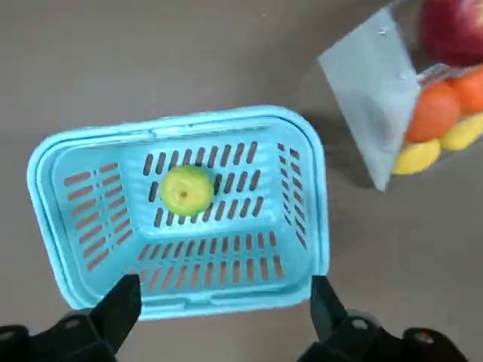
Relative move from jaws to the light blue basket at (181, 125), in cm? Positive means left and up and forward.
[+5.7, +9.3, +15.7]
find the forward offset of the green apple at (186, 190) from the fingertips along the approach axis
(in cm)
28.0
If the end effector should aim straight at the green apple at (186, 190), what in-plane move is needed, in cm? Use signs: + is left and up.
[+8.0, +0.8]
